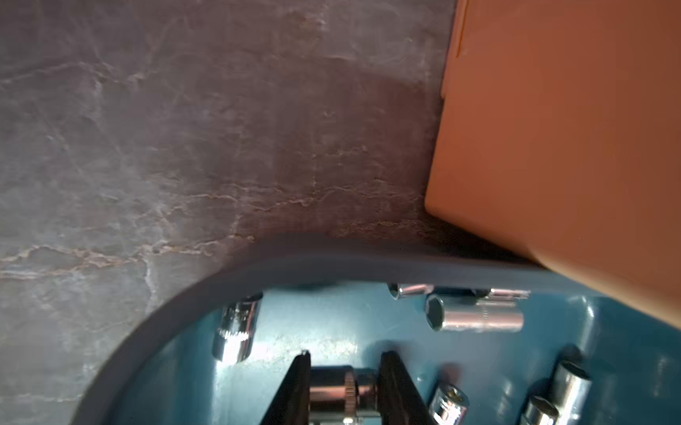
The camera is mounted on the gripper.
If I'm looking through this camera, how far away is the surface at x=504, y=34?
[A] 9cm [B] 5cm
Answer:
[A] 9cm
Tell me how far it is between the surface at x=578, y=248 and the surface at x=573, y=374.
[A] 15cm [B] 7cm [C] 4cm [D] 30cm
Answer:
[A] 15cm
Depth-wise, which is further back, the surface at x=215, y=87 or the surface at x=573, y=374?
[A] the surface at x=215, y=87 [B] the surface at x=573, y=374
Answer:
[B] the surface at x=573, y=374
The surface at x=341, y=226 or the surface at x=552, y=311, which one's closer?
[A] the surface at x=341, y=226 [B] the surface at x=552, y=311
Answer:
[A] the surface at x=341, y=226
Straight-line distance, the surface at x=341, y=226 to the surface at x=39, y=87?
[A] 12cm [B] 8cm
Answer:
[A] 12cm
